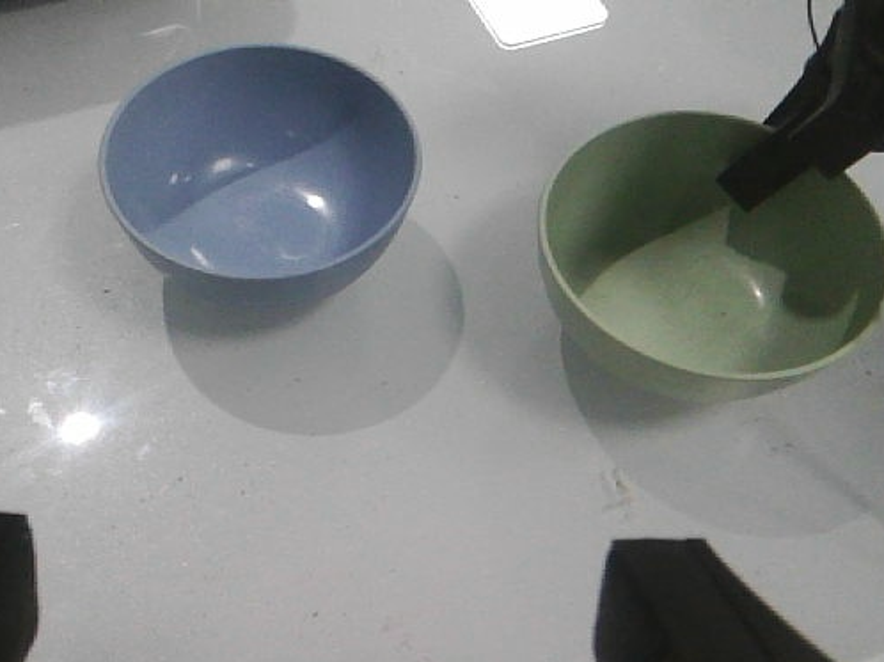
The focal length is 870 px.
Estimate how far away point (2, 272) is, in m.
0.404
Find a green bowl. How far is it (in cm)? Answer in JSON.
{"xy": [700, 300], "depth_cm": 39.5}
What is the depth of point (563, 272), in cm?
38.7
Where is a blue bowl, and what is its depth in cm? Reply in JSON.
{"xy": [258, 167], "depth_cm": 42.9}
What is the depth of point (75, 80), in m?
0.471
